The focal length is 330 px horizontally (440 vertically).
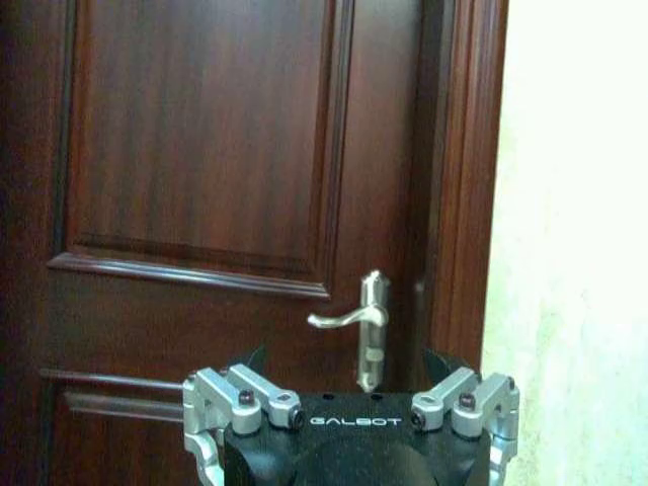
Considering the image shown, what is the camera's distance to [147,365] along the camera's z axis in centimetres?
50.1

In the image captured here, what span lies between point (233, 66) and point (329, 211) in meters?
0.224

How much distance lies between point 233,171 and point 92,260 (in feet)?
0.770

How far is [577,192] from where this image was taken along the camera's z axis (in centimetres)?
43.9

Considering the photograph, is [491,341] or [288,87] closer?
[491,341]

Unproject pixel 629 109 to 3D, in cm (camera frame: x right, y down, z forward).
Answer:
(40.0, -13.6, 44.2)

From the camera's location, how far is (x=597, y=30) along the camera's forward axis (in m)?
0.440

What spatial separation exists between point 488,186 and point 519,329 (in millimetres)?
150

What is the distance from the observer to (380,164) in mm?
520

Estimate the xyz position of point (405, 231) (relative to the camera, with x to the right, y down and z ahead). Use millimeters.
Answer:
(119, -17, 517)

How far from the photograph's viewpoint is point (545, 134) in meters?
0.437

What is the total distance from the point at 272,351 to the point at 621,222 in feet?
1.657

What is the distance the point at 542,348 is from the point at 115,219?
0.626m

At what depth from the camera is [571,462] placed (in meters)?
0.438

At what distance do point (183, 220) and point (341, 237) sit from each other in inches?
9.63

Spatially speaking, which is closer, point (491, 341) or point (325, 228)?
point (491, 341)

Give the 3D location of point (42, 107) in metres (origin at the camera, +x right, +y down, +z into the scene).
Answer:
(-0.431, -0.154, 0.492)

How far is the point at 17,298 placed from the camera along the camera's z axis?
1.610ft

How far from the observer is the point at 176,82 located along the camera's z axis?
506 millimetres

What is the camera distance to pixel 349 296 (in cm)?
51.8

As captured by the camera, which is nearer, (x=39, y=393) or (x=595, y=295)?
(x=595, y=295)
